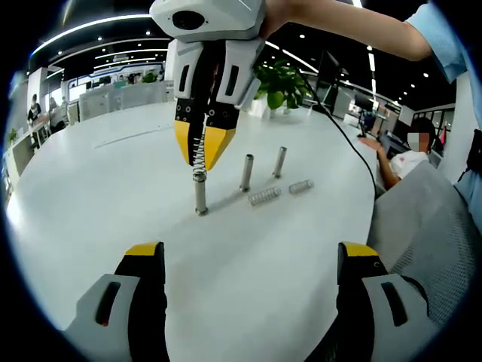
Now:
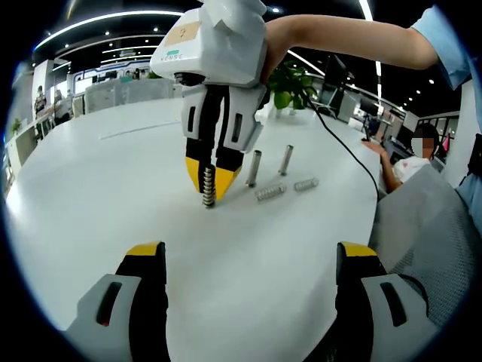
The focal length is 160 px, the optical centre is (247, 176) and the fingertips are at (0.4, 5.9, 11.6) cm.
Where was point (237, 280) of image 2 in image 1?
[235, 285]
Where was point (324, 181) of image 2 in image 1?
[319, 182]
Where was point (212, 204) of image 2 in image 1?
[205, 211]
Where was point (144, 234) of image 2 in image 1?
[142, 240]
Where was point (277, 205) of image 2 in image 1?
[273, 208]
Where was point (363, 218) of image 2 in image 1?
[361, 217]
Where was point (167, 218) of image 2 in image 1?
[164, 224]
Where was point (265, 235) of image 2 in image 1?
[260, 240]
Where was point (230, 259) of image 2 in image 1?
[227, 264]
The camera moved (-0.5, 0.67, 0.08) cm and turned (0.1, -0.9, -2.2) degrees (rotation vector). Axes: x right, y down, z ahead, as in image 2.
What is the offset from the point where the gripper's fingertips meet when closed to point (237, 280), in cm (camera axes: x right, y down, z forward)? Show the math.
Same point in image 1: (235, 285)
Lens distortion: too large to triangulate
Estimated depth ≈ 12.6 cm
Right of the camera ≈ -0.9 cm
Down from the camera ≈ 9.8 cm
From the fingertips = (right, down, depth) − fingertips = (-0.9, 9.8, 12.6) − (0.4, 5.9, 11.6) = (-1.3, 3.9, 1.0) cm
Would the fingertips close on that exact spot? no
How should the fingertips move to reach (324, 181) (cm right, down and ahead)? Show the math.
Same point in image 1: (319, 182)
Lens distortion: small
Corrected for the turn = (319, 182) rotated by (-0.1, 0.9, 2.2) degrees = (322, 185)
Disparity in y = 185 − 181 = 4 px, too small to triangulate
Estimated depth ≈ 30.9 cm
Right of the camera ≈ 16.2 cm
Down from the camera ≈ 1.0 cm
From the fingertips = (right, down, depth) − fingertips = (16.2, 1.0, 30.9) − (0.4, 5.9, 11.6) = (15.8, -4.9, 19.3) cm
Would the fingertips close on that exact spot? no
